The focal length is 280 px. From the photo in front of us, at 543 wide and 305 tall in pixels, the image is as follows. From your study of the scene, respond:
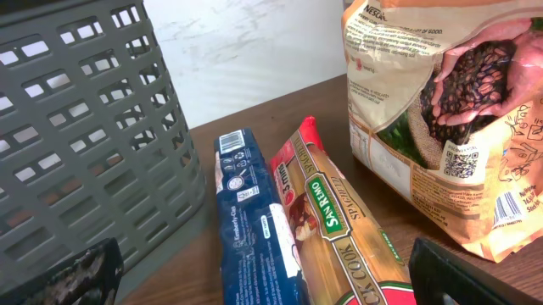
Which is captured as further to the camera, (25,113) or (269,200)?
(269,200)

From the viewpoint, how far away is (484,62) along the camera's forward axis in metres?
0.174

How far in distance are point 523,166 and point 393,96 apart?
0.108 meters

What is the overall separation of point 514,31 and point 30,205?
336 mm

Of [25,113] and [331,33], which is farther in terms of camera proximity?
[331,33]

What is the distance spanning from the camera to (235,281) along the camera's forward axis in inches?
7.45

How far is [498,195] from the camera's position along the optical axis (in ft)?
0.697

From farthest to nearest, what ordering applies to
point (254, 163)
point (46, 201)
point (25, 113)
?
1. point (254, 163)
2. point (46, 201)
3. point (25, 113)

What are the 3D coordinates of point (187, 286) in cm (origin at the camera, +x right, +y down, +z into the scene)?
(-8.4, 13.9, 28.1)

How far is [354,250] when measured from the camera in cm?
21.5

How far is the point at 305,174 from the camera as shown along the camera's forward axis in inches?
11.83

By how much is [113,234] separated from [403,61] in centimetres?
29.4

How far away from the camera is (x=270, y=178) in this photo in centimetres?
28.4

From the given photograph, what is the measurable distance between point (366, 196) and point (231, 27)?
409mm

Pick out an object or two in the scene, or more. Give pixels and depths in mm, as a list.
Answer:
- brown bag [441,127]: 201 mm
- red-edged pasta packet [340,237]: 228 mm
- blue packet [250,221]: 234 mm

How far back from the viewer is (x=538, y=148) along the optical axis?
191 mm

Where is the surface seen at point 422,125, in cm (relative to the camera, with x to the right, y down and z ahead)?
(12.2, -2.0, 21.6)

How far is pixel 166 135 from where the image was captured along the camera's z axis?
263mm
